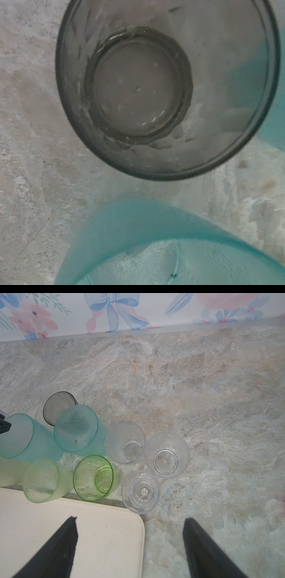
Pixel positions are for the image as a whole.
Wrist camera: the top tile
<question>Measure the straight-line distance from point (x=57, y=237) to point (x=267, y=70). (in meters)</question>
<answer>0.131 meters</answer>
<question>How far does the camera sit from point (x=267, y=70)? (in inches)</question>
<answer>5.5 inches</answer>
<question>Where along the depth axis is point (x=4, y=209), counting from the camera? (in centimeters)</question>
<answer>20.1 centimeters</answer>
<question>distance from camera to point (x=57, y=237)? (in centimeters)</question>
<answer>20.6 centimeters</answer>
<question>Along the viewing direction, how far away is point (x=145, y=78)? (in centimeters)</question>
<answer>20.5 centimeters</answer>
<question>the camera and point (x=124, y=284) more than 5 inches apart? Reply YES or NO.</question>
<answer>YES</answer>
